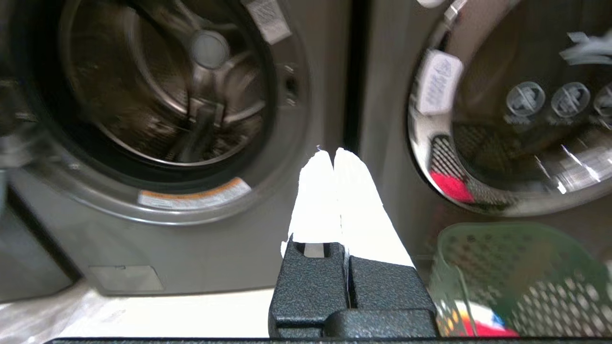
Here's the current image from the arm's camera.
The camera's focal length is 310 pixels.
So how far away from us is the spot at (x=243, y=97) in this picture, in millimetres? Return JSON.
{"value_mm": 1062}
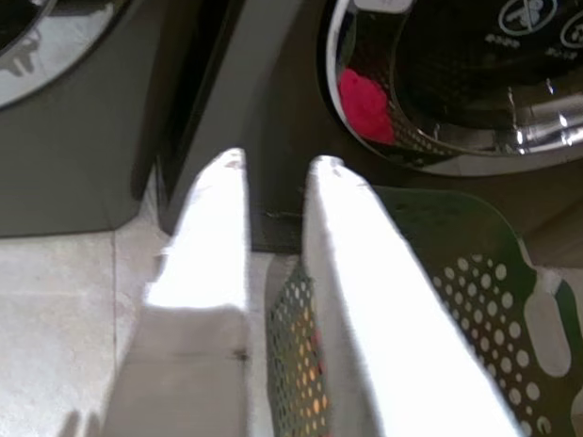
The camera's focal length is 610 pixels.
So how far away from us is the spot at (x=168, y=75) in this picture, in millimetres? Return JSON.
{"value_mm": 664}
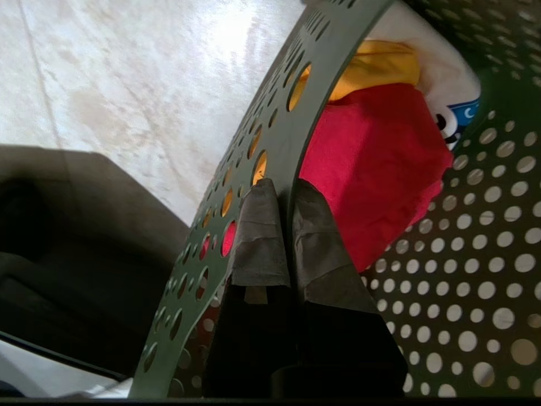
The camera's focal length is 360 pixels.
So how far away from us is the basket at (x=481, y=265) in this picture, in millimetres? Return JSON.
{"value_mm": 238}
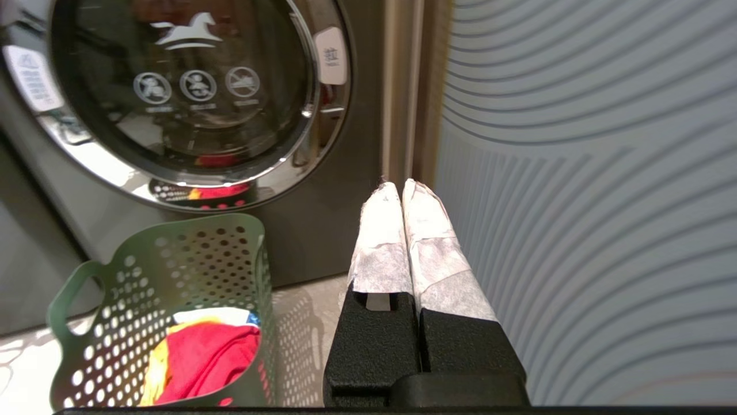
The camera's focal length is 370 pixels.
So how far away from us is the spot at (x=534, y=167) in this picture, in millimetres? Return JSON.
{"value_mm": 256}
